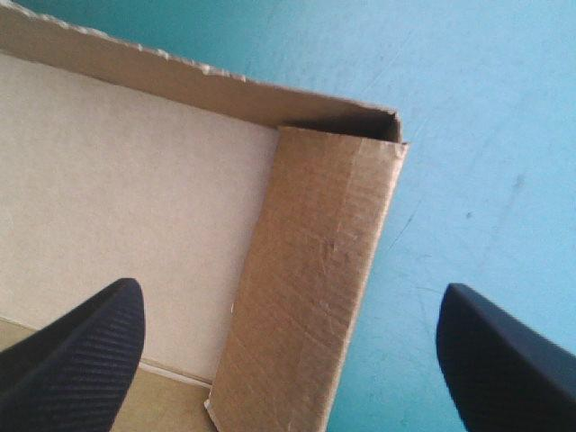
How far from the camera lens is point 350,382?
29.6cm

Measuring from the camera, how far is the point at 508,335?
9.1 centimetres

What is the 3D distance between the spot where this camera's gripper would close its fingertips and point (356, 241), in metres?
0.07

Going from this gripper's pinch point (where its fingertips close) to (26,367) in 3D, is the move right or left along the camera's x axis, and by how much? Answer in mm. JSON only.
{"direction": "left", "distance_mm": 45}

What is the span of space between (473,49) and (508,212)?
0.356 feet

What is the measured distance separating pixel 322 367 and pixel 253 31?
217 millimetres

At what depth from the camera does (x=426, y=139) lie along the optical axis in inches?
11.54

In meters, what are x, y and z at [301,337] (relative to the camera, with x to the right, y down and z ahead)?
(0.007, 0.066, 0.207)

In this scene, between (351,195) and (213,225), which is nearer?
(351,195)

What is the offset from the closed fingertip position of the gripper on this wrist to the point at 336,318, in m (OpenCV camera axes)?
(0.020, 0.020, 0.067)

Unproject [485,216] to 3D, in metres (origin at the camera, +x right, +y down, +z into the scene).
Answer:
(0.129, 0.014, 0.291)

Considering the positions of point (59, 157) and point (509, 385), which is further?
point (59, 157)

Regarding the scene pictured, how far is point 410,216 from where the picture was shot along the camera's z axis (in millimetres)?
295

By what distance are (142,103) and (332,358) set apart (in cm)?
20.9

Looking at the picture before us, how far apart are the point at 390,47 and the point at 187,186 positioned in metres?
0.16

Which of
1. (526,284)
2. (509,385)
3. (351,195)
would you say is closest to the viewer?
(509,385)

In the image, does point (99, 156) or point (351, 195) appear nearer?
point (351, 195)

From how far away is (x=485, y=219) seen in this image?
291 mm

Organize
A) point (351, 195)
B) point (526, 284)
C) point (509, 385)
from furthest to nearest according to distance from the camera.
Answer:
point (526, 284), point (351, 195), point (509, 385)

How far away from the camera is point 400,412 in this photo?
0.29 meters

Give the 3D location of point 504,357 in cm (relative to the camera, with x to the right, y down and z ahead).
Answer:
(4.3, 3.2, 8.9)

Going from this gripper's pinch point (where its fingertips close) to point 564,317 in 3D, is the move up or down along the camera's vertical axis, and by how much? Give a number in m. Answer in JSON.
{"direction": "down", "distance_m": 0.047}

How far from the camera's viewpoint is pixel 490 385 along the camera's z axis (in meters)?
0.10

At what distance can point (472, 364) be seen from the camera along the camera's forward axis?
102mm

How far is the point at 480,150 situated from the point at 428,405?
17.0 centimetres

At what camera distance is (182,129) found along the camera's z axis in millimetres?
299

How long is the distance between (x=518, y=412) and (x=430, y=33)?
25.9 centimetres
